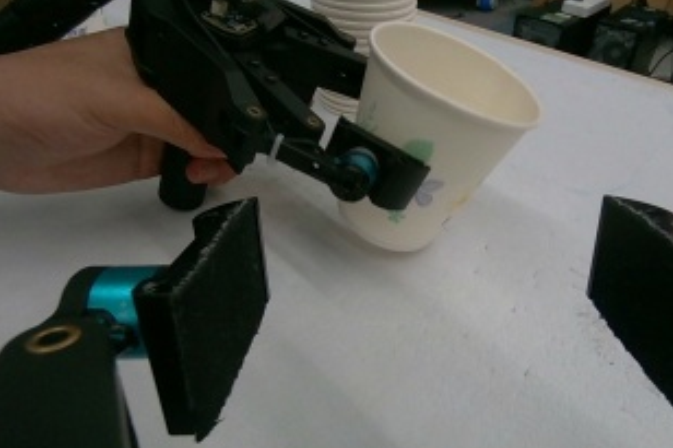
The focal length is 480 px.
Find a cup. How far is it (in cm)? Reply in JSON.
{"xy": [446, 105], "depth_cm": 17.2}
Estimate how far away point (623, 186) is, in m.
0.290
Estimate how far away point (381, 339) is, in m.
0.200
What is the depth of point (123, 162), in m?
0.225
